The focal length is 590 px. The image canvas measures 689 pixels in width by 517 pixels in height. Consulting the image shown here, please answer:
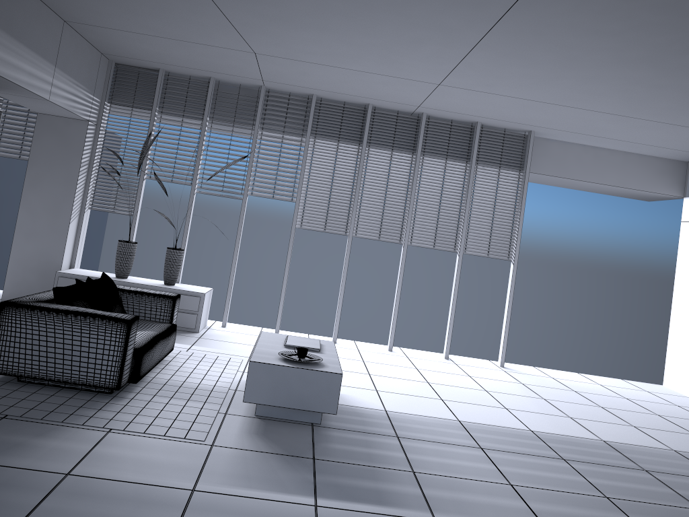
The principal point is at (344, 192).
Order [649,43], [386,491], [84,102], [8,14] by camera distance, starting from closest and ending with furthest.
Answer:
[386,491] < [649,43] < [8,14] < [84,102]

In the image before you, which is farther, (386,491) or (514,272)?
(514,272)

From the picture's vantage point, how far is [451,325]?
7486 millimetres

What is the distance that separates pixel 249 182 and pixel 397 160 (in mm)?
1919

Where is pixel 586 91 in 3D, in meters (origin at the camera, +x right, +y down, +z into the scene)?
(2.33, -0.97, 5.72)

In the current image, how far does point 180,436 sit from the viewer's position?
3538 millimetres

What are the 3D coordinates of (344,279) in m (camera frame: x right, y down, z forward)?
(0.00, 1.08, 7.43)

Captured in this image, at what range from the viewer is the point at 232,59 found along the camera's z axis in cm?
652

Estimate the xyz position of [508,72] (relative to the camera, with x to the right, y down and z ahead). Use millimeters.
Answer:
(1518, -1113, 5496)

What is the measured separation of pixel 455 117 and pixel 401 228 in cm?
159

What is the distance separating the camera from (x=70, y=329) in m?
4.00

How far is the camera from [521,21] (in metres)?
4.30

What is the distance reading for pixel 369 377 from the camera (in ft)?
19.1

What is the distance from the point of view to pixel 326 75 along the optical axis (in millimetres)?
6558

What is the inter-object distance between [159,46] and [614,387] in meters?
6.72

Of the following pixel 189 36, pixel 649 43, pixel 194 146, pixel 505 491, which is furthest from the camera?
pixel 194 146

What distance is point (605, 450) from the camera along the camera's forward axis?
4609 mm

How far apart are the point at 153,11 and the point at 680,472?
5.63 m

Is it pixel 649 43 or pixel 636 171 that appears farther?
pixel 636 171

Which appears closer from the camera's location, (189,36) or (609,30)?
(609,30)

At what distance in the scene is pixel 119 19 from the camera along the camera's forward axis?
570 centimetres

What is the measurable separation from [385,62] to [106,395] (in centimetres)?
375

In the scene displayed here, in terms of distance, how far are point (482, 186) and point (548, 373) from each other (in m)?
2.52
